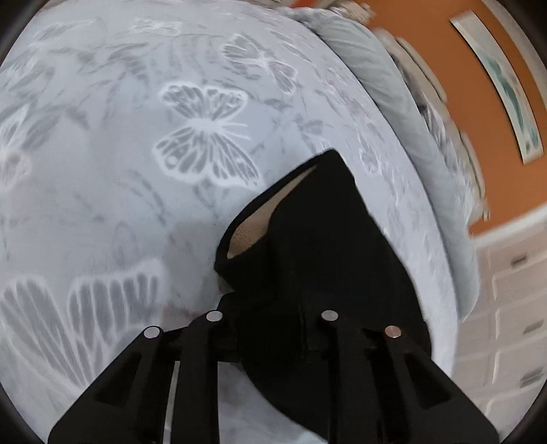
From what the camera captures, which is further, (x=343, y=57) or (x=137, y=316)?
(x=343, y=57)

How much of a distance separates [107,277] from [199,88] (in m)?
0.159

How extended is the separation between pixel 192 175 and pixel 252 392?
14.3 cm

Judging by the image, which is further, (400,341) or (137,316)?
(137,316)

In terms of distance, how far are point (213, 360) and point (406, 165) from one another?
2.306 ft

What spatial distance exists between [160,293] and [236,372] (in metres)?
0.063

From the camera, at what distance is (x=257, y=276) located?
11.1 centimetres

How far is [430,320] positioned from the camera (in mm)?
339

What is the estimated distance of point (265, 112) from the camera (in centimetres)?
18.9

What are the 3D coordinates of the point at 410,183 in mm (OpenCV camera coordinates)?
(390, -110, 496)

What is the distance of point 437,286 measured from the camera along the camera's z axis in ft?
1.427

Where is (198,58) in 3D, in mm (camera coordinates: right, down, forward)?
(-75, -167, 157)

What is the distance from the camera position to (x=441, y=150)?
88.3 centimetres

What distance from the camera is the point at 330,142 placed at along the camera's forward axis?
250mm

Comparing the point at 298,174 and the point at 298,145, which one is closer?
the point at 298,174

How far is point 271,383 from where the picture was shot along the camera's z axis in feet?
0.336

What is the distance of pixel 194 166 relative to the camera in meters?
0.126
